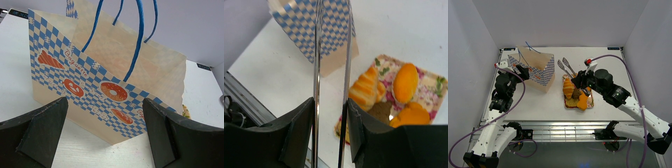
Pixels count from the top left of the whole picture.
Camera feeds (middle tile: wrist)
[request] Estimate how far from the lens the brown bun at 380,111 is.
[reply] It's 34.7 centimetres away.
[request] How far is the orange croissant at 365,89 from me, looking through this camera?
[reply] Roughly 33.4 centimetres from the viewpoint.
[request] From the camera, how far is the orange roll at 405,82?
[reply] The camera is 35.2 centimetres from the orange roll at 405,82.
